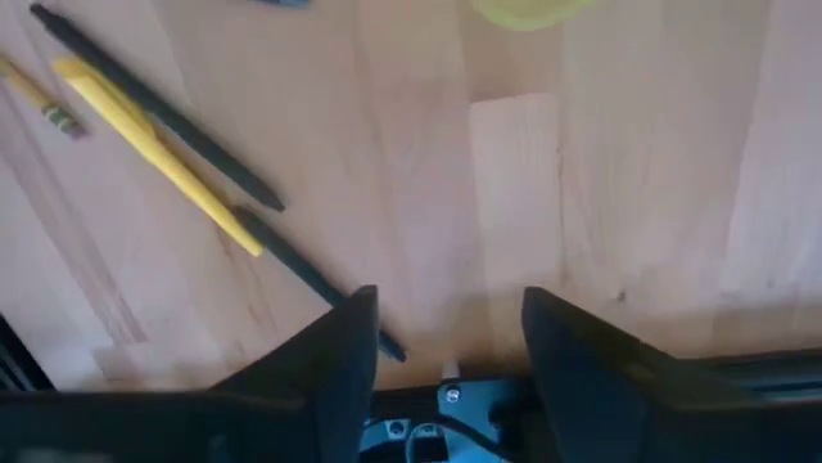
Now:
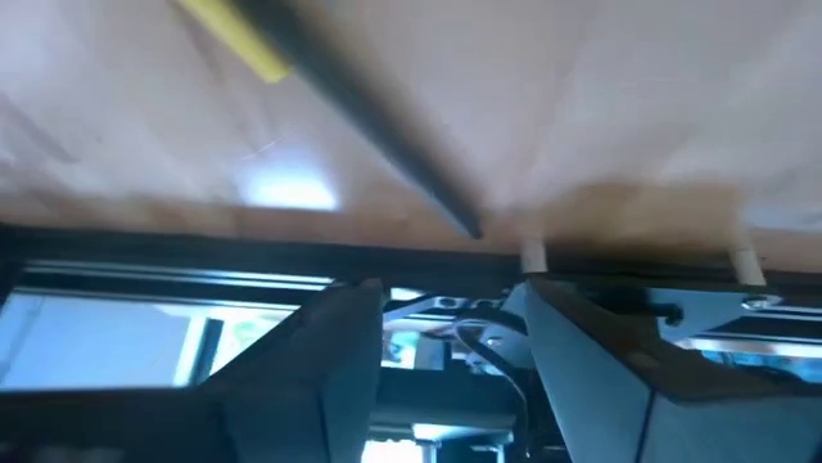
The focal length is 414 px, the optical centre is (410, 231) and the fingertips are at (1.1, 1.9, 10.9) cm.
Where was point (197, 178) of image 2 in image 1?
[218, 343]
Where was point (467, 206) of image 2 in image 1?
[386, 334]
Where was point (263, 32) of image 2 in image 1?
[251, 231]
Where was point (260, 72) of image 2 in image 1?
[249, 251]
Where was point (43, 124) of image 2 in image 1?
[138, 316]
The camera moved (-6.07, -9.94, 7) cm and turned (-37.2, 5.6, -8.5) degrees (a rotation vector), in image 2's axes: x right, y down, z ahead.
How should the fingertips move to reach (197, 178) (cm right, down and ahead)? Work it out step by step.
Match in image 1: (218, 343)
Lens distortion: small
Without the rotation = (218, 343) rotated by (37.2, -5.6, 8.5) degrees = (156, 24)
Shift in y = 24 - 178 = -154 px
Pixels from centre = 24 - 231 = -207 px
Depth = (focal length * move down - pixels from centre * move ahead) / shift = (414 * (-9.94) - (-207) * 7) / (-154) = (-4115.16 - (-1449)) / (-154) = -2666.16 / (-154) = 17.3 cm
Right of the camera = (x - centre x) * depth / focal length = (197 - 410) * 17.3 / 414 = -8.9 cm
Down from the camera = (y - centre y) * depth / focal length = (178 - 231) * 17.3 / 414 = -2.2 cm
From the fingertips = (right, down, depth) - fingertips = (-8.9, -2.2, 17.3) - (1.1, 1.9, 10.9) = (-10.0, -4.1, 6.4) cm
Between the fingers? no
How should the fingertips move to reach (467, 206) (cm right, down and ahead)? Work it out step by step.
Match in image 1: (386, 334)
Lens distortion: small
Without the rotation = (386, 334) rotated by (37.2, -5.6, 8.5) degrees = (346, 45)
Shift in y = 45 - 206 = -161 px
Pixels from centre = 45 - 231 = -186 px
Depth = (focal length * move down - pixels from centre * move ahead) / shift = (414 * (-9.94) - (-186) * 7) / (-161) = (-4115.16 - (-1302)) / (-161) = -2813.16 / (-161) = 17.5 cm
Right of the camera = (x - centre x) * depth / focal length = (467 - 410) * 17.5 / 414 = 2.4 cm
Down from the camera = (y - centre y) * depth / focal length = (206 - 231) * 17.5 / 414 = -1.1 cm
From the fingertips = (right, down, depth) - fingertips = (2.4, -1.1, 17.5) - (1.1, 1.9, 10.9) = (1.3, -3.0, 6.6) cm
Between the fingers? no
